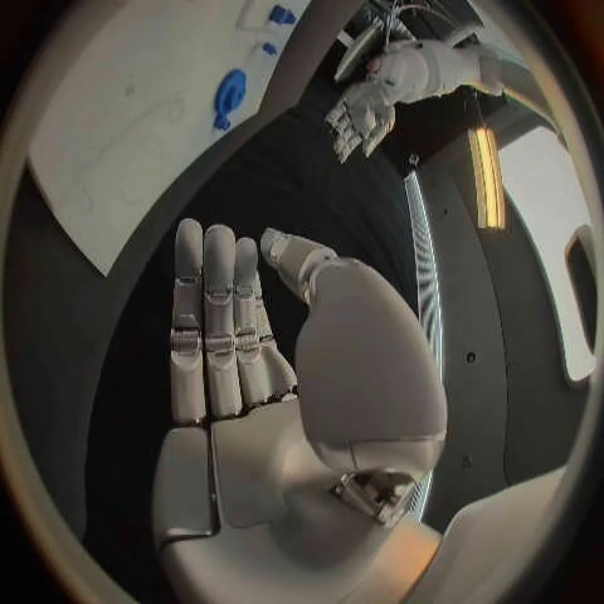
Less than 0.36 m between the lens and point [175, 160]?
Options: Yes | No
Yes

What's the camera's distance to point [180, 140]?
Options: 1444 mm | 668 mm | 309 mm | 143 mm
143 mm

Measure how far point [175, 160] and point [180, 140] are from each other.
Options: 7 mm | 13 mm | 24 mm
24 mm

